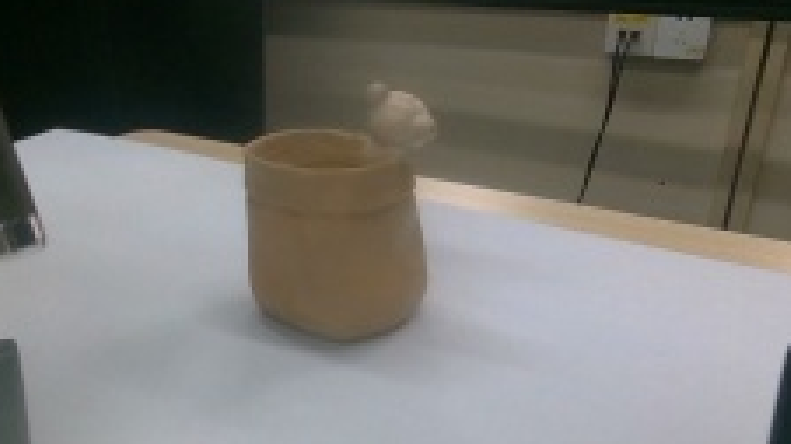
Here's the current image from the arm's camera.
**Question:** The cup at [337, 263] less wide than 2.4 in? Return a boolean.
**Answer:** False

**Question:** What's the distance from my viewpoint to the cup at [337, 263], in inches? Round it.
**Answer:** About 13 in.

